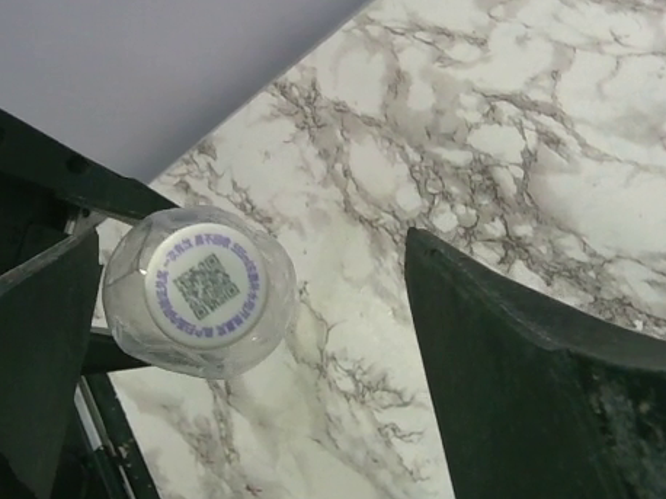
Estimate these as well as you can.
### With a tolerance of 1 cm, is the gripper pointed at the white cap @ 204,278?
No

